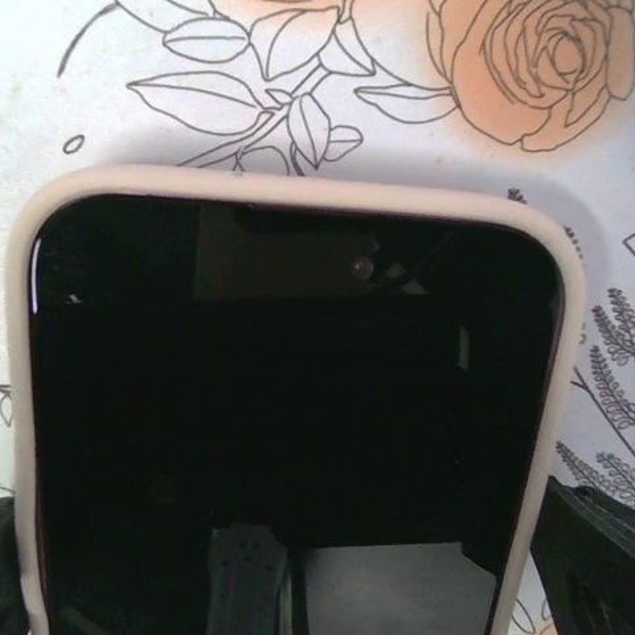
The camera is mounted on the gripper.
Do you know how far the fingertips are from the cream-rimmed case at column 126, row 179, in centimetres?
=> 6.1 centimetres
